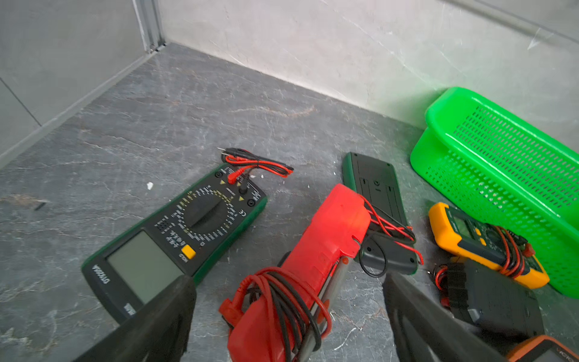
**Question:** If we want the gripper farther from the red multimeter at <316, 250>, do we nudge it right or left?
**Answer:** Left

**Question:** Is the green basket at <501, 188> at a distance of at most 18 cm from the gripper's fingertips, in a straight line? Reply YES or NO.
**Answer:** NO

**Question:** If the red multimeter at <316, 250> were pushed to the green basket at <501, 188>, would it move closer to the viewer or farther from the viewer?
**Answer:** Farther

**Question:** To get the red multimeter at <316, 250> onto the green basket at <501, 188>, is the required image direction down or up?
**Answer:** Up

